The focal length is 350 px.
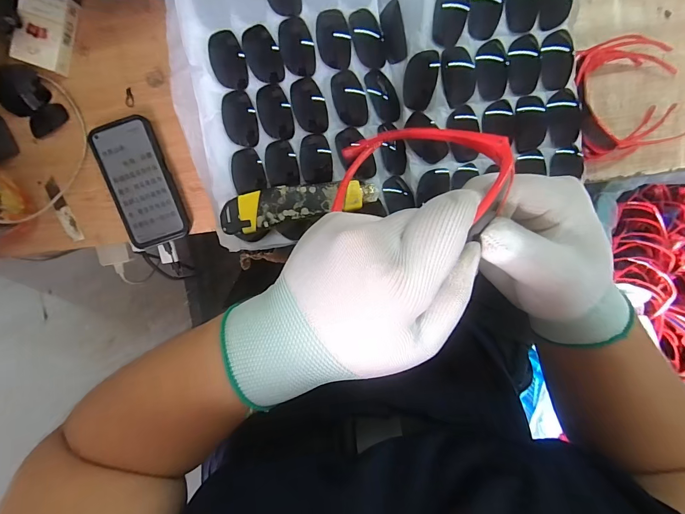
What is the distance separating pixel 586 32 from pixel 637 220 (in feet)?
1.182

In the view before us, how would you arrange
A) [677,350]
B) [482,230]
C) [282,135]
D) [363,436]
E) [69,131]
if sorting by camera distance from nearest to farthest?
[482,230]
[363,436]
[282,135]
[69,131]
[677,350]

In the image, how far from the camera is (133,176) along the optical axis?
1.524ft

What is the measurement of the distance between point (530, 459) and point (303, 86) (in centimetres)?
40.7

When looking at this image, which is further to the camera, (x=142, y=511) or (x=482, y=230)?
(x=142, y=511)

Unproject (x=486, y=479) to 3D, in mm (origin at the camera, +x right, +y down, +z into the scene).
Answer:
(97, 150, 235)

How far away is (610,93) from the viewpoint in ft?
1.535

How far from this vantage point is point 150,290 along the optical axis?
933 millimetres

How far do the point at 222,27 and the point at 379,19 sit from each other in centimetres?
15.8

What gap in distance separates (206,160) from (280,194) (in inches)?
3.70

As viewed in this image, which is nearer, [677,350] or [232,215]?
[232,215]

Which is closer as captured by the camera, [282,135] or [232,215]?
[232,215]

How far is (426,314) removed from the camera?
17.2 centimetres

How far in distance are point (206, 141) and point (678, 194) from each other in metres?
0.934

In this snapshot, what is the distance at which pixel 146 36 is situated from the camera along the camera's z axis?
1.445 feet

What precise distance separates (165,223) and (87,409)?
0.942 feet

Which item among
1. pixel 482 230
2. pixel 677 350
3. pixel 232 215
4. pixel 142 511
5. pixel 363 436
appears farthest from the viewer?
pixel 677 350

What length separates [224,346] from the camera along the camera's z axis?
0.644ft

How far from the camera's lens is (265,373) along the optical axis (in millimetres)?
198

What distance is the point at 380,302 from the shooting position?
15.4cm

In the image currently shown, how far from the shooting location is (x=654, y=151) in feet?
1.577

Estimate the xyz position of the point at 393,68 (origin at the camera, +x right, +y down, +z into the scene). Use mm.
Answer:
(54, -202, 373)

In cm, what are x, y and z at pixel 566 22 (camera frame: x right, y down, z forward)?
(22.7, -23.8, 35.3)
